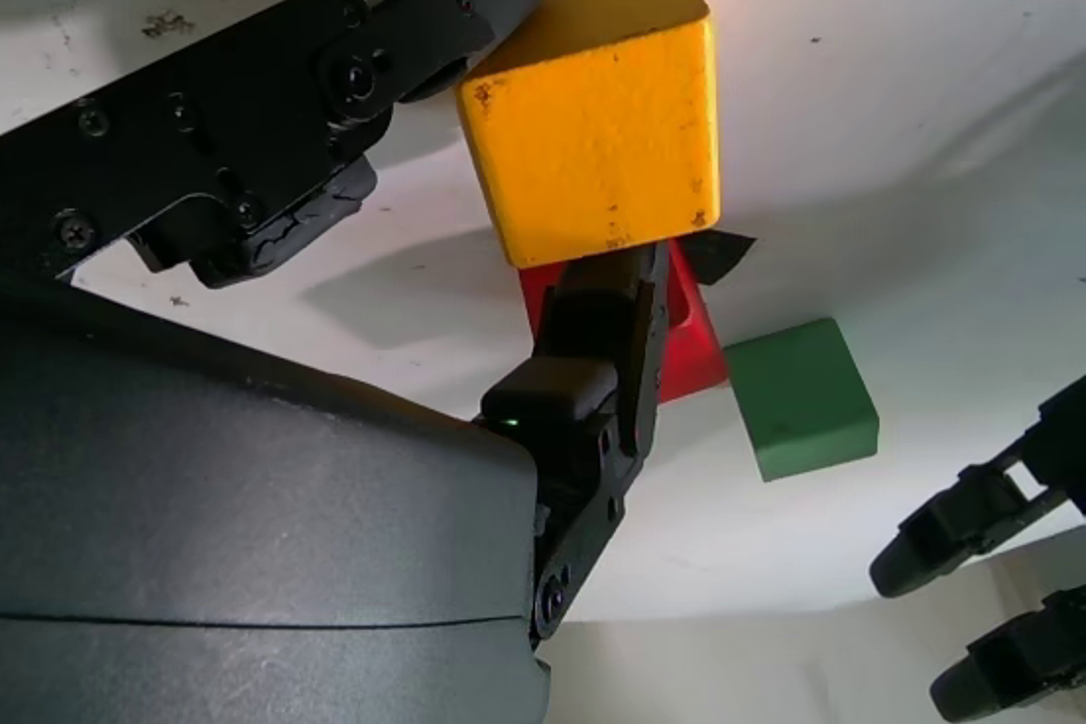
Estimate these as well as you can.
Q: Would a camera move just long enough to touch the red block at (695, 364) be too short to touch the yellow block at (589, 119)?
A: no
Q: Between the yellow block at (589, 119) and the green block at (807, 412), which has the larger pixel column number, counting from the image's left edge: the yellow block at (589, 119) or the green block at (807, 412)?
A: the green block
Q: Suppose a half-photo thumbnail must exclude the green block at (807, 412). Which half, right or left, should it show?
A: left
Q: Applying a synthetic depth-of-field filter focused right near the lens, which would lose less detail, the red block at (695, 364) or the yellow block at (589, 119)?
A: the yellow block
